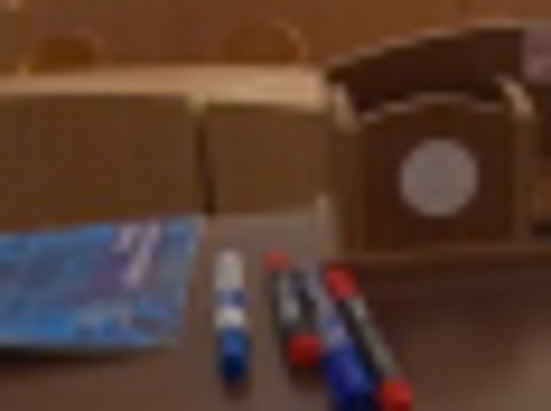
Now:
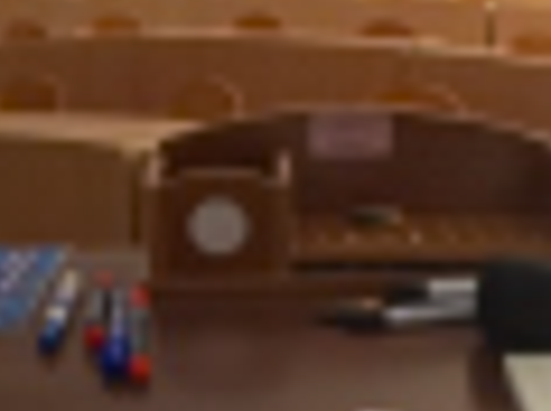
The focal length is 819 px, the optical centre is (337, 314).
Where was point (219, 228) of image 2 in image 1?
[442, 181]
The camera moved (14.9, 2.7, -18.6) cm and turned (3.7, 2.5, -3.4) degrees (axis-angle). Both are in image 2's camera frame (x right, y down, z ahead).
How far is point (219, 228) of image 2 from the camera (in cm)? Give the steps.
Match in image 1: (442, 181)
Lens distortion: small
Without the rotation = (442, 181) rotated by (-3.7, -2.5, 3.4) degrees = (411, 241)
Disparity in x = 411 - 219 = 192 px
Pixels from centre = 411 - 337 = 74 px
Depth = (focal length * move right - pixels from centre * move ahead) / disparity = (819 * 14.9 - 74 * (-18.6)) / 192 = (12203.1 - (-1376.4)) / 192 = 13579.5 / 192 = 70.7 cm
